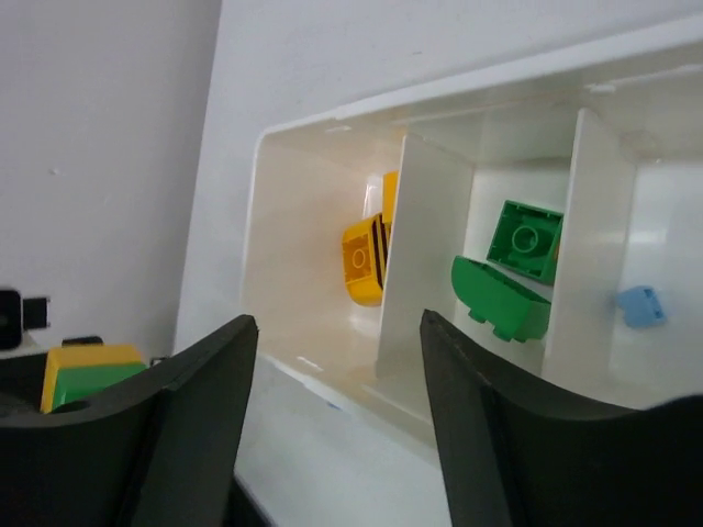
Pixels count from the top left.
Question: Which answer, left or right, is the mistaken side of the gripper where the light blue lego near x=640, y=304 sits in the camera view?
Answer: Left.

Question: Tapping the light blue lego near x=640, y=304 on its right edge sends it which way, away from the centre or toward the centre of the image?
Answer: Toward the centre.

